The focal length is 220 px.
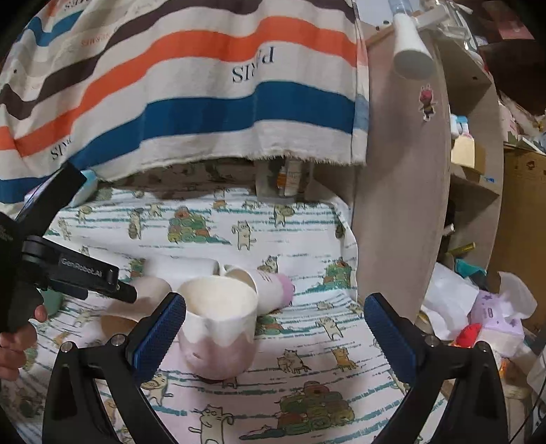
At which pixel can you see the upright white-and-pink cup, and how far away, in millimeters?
(219, 324), 159 millimeters

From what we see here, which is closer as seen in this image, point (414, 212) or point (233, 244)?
point (414, 212)

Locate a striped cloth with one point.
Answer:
(187, 86)

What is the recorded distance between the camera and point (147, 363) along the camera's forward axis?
0.060m

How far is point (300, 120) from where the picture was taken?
28.5 centimetres

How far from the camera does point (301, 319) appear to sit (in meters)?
0.306

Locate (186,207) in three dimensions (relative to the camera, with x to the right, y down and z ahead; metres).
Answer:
(-0.147, -0.026, 0.347)

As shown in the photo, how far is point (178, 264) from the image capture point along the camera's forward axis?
29.1 centimetres

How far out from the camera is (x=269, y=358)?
22.1 centimetres

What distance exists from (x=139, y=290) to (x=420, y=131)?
1.372 ft

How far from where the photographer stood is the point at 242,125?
347mm

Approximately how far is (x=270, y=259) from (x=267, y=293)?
0.099 m

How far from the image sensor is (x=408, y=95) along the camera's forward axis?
0.225 meters

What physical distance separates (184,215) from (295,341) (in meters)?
0.266

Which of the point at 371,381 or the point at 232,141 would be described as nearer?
the point at 371,381

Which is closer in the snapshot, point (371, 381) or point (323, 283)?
point (371, 381)

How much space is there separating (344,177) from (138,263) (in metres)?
0.444

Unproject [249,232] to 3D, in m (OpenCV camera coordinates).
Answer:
(-0.041, 0.019, 0.376)

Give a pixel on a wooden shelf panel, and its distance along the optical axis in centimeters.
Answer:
(398,206), 27.8 centimeters

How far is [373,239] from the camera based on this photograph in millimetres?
337
